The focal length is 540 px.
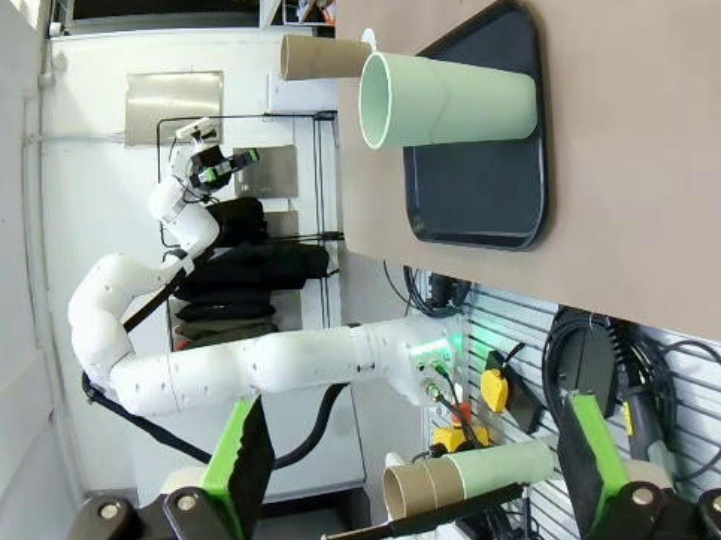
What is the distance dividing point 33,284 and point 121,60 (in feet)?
6.012

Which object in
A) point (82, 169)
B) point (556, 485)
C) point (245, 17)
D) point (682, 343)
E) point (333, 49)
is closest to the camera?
point (682, 343)

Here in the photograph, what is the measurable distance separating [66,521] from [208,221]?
12.115 feet

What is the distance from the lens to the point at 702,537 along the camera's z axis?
89 mm

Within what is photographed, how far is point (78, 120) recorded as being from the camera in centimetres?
369.0

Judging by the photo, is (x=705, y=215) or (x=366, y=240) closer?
(x=705, y=215)

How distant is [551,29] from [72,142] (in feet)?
13.530

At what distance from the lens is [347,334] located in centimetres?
99.5

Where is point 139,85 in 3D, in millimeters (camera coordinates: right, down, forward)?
(-1719, -1397, 3760)

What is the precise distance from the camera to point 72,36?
3589mm

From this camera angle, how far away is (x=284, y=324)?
4.307 m

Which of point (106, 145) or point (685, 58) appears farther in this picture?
point (106, 145)

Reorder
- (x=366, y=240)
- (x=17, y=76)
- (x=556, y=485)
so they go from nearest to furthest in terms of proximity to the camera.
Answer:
(x=556, y=485) → (x=366, y=240) → (x=17, y=76)

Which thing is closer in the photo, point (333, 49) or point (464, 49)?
point (464, 49)

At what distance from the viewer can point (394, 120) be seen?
0.436 meters

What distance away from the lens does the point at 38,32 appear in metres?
3.372

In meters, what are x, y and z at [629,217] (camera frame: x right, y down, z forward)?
(0.210, -0.041, 0.386)

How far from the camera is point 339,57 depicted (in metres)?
0.905

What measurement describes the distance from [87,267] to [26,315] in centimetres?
63.3

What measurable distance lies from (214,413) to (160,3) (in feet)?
11.148

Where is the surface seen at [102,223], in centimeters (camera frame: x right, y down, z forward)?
(-199.4, -34.9, 383.2)

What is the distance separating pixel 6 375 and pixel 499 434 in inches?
129.99

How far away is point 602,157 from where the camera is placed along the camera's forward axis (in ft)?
1.341
